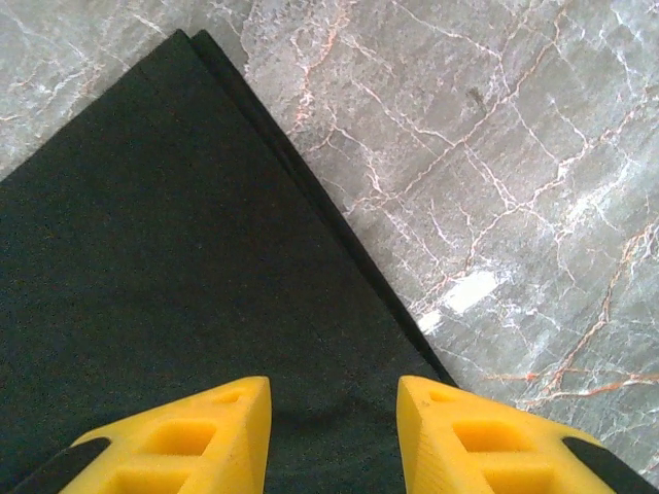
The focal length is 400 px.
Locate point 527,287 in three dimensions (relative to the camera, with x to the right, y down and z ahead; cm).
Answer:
(6.9, 1.6, 14.2)

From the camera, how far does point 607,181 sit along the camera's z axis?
136mm

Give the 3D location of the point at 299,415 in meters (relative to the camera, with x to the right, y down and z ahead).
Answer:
(-0.013, 0.063, 0.146)

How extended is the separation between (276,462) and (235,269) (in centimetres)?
7.6

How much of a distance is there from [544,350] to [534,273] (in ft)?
0.100

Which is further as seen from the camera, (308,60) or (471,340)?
(471,340)

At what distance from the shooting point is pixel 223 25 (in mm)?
121

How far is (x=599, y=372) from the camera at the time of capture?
0.494 ft

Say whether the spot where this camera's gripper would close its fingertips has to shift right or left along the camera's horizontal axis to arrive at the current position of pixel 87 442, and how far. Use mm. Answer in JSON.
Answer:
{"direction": "left", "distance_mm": 40}

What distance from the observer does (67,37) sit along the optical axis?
0.119 meters

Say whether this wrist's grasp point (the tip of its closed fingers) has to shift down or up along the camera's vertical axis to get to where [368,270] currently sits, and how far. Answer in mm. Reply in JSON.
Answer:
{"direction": "up", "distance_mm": 26}

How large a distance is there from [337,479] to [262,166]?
0.119 meters

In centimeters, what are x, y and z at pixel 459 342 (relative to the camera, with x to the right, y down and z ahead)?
(4.6, 3.6, 14.5)

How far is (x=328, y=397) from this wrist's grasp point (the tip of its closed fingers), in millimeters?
56

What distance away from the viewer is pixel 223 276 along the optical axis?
135 millimetres

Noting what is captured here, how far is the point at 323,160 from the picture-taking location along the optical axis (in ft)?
0.427

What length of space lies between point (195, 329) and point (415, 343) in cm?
7.7

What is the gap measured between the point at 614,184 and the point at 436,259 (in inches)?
2.61

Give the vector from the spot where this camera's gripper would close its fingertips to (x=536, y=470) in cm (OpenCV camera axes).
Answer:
(2.9, -0.2, -3.6)

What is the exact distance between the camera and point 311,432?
14.8 centimetres

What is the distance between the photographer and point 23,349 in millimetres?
137

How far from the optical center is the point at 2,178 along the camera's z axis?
0.414ft

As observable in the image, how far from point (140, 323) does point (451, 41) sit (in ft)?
0.452
